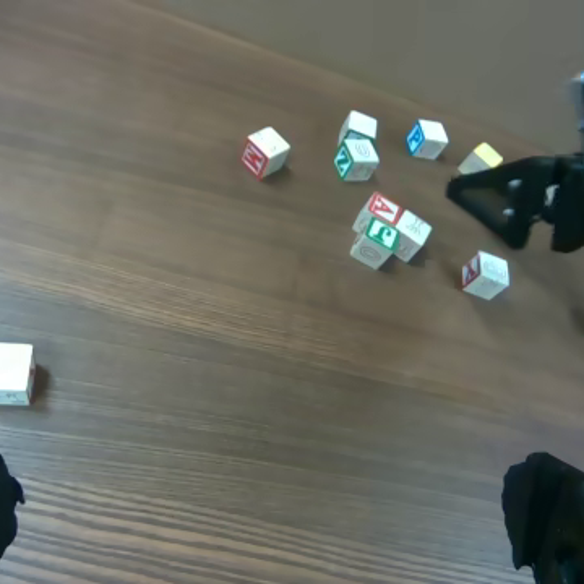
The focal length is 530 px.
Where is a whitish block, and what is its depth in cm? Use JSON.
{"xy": [4, 362], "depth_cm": 31.2}
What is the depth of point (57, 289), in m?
0.377
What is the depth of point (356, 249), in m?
0.472
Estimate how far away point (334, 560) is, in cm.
34.2
